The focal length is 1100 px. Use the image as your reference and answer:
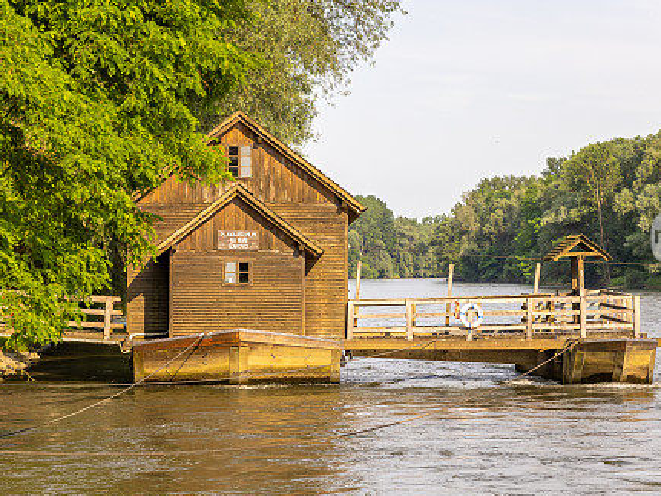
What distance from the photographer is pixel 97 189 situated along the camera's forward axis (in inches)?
677

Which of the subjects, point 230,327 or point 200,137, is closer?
point 200,137

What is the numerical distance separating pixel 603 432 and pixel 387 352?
32.4 ft

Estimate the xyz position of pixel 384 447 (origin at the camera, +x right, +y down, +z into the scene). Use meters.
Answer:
(1.06, 3.91, 21.66)

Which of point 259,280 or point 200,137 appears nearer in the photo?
point 200,137

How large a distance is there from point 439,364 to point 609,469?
22425 millimetres

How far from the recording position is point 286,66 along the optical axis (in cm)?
4182

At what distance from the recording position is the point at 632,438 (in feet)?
74.2

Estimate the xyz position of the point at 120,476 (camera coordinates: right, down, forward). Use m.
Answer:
(-3.50, 3.81, 18.61)

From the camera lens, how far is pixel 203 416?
2558 centimetres

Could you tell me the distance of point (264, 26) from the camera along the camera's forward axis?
38.4 metres

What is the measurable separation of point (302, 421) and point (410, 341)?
8.01 m

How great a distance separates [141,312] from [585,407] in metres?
14.1

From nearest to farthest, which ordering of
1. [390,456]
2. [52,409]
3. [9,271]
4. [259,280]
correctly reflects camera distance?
[9,271] < [390,456] < [52,409] < [259,280]

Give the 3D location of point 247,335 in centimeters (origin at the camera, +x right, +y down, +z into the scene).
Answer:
(-231, 245, 3111)

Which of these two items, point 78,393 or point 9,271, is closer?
point 9,271

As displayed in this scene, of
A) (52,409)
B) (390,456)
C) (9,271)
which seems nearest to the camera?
(9,271)

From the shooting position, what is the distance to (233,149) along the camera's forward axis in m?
34.8

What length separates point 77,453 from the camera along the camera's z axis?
2082cm

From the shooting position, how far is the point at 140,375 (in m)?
32.2

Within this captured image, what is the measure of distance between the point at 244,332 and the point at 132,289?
491cm

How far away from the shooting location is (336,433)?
2328 centimetres

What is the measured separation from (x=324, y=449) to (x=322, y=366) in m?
11.1
